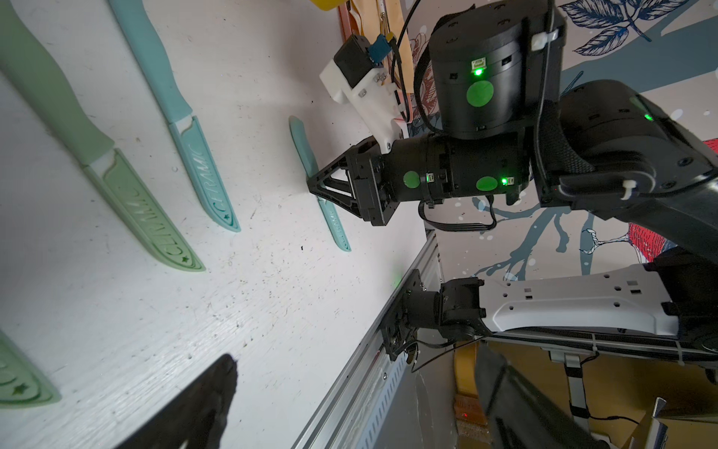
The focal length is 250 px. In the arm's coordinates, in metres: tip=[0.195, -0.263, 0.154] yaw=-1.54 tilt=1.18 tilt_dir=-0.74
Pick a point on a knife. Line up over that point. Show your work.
Knife: pixel (140, 34)
Where the gripper would land: (171, 332)
Gap right in the picture ≈ -0.051 m
Gap up in the picture ≈ 0.175 m
Picture right, in the arm's axes = (cos(yaw), sin(yaw)) = (cos(-1.54), sin(-1.54)) = (0.031, -1.000)
Picture up, in the arm's axes = (-sin(yaw), cos(yaw)) = (1.000, 0.031)
Move = gap right × picture right + gap up × picture up = -0.051 × (0.031, -1.000) + 0.175 × (1.000, 0.031) = (0.173, 0.056) m
Goal = tip + move = (0.195, -0.263) + (0.173, 0.056) = (0.368, -0.207) m
Length of the move = √(0.173² + 0.056²) = 0.182 m
Lined up before moving (within 0.02 m)? 0.182 ≥ 0.02, so no
